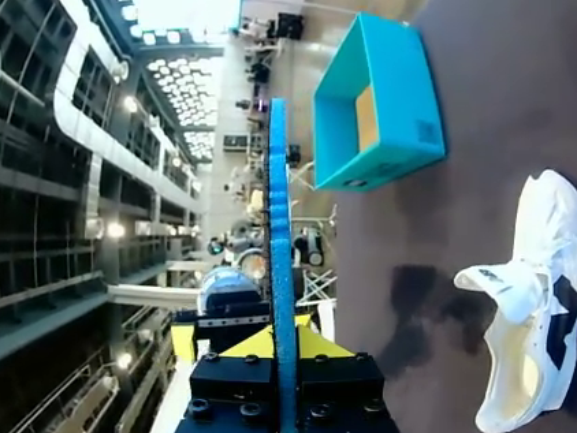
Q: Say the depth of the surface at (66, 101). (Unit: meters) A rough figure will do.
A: The camera is 3.43 m from the surface at (66, 101).
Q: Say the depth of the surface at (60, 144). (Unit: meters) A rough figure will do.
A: The camera is 3.82 m from the surface at (60, 144).
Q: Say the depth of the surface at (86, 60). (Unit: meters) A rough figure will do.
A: The camera is 3.91 m from the surface at (86, 60).
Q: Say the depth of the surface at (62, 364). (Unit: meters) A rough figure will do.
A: The camera is 3.36 m from the surface at (62, 364).
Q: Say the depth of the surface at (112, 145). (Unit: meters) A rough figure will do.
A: The camera is 5.10 m from the surface at (112, 145).
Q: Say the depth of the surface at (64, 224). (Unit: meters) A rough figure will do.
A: The camera is 4.29 m from the surface at (64, 224).
